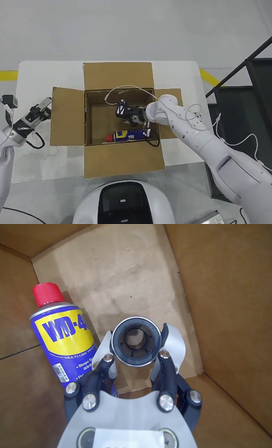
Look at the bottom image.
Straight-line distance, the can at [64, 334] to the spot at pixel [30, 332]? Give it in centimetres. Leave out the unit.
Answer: 5.9
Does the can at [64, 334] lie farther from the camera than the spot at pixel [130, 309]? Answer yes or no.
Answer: no
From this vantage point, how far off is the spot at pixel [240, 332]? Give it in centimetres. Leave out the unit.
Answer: 8.0
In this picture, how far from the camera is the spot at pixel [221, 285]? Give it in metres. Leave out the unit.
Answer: 0.082
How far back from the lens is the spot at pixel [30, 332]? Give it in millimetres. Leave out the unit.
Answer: 128
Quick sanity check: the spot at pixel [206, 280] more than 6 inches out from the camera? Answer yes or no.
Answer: no
